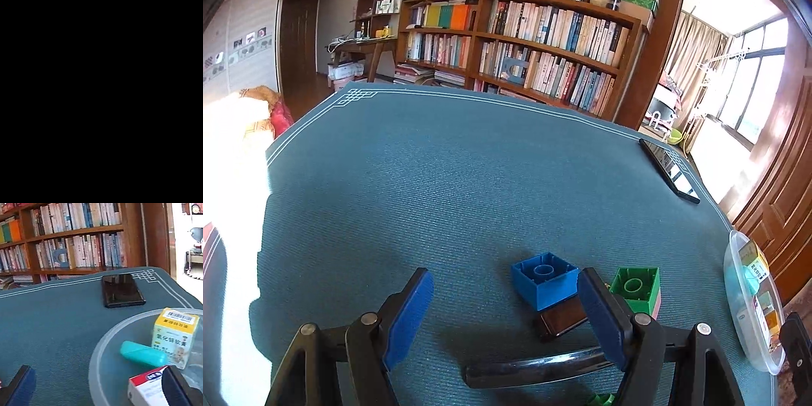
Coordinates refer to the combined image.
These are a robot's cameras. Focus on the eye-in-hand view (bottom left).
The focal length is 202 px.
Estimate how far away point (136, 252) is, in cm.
106.6
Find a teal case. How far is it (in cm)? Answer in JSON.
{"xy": [143, 353], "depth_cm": 19.5}
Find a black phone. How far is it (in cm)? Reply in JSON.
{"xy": [124, 289], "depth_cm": 41.5}
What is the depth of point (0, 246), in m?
1.57
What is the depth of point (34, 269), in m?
1.46
